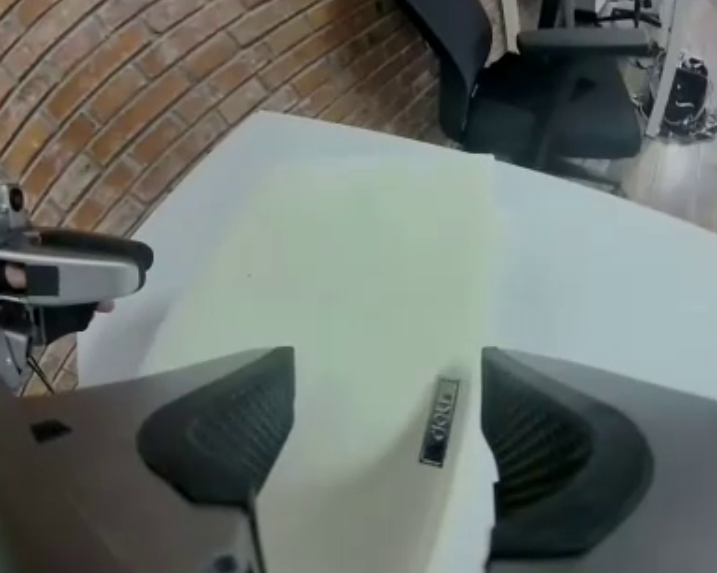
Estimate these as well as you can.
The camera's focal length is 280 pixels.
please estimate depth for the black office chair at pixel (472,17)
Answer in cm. 54.4 centimeters, roughly.
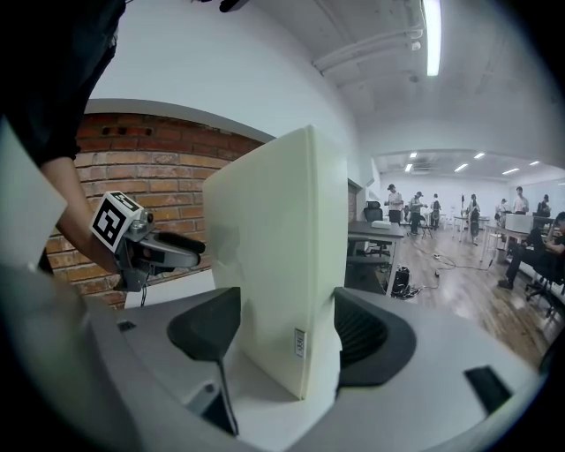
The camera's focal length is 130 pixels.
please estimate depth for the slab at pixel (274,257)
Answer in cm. 8.5 centimeters, roughly.
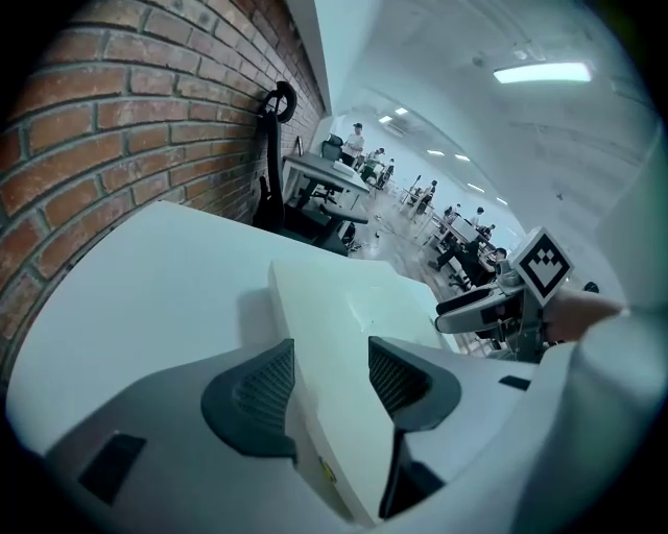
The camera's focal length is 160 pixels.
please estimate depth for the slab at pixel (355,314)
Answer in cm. 20.0 centimeters, roughly.
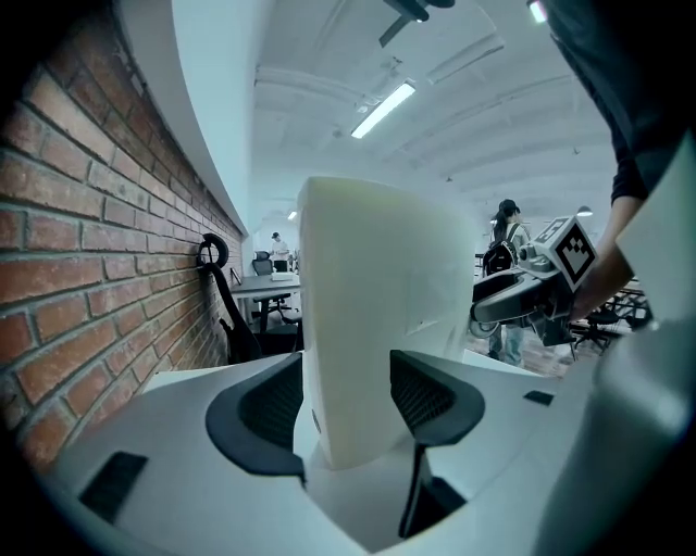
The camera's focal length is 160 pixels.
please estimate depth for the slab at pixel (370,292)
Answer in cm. 10.6 centimeters, roughly.
